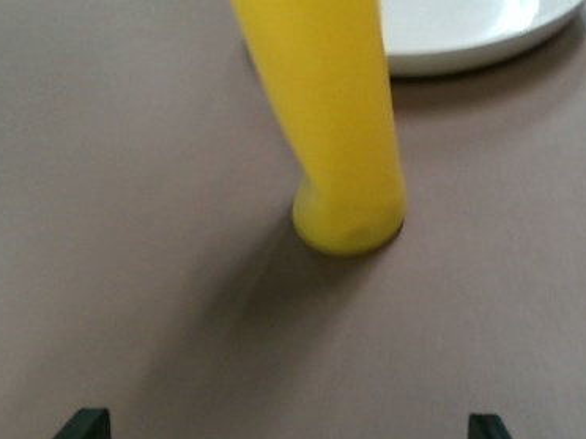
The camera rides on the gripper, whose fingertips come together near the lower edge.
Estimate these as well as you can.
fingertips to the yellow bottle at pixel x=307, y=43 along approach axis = 0.02 m.
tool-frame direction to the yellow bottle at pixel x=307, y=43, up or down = Up.
